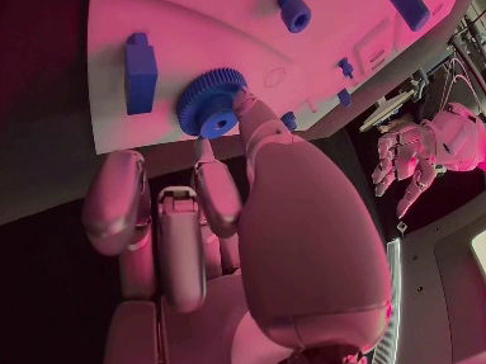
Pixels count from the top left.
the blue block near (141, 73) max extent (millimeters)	32
